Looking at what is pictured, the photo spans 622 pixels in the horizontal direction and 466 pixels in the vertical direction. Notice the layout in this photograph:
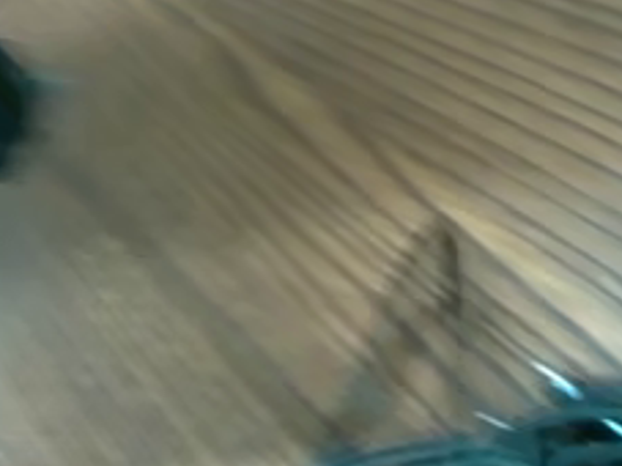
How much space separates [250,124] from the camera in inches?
12.04

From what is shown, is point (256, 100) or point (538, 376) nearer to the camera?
point (538, 376)

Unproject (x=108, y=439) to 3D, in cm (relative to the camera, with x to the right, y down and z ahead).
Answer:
(-6.3, 6.5, 27.9)

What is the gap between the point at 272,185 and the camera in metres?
0.292

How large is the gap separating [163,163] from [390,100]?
0.086 meters

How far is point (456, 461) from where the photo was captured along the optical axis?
0.225m

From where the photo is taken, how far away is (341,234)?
0.272 m

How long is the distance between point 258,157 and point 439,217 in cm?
7.1

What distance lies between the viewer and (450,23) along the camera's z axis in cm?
28.6

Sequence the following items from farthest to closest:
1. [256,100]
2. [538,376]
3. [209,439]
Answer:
[256,100]
[209,439]
[538,376]

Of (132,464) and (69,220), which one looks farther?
(69,220)

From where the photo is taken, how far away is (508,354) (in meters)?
0.233

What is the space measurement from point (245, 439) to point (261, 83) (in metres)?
0.124

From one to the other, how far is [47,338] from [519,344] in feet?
0.535

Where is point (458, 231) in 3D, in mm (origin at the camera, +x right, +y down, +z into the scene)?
(43, 0, 254)

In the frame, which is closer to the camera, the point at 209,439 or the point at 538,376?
the point at 538,376

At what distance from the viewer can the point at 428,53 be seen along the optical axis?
285 mm

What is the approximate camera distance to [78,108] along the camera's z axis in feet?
1.148

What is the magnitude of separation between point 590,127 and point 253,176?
110 millimetres

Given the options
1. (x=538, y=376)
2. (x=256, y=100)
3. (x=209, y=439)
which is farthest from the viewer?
(x=256, y=100)

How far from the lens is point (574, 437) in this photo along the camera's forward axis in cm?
21.3

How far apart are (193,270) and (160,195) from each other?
0.113ft

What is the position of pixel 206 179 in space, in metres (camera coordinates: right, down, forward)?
(-0.034, -0.018, 0.305)
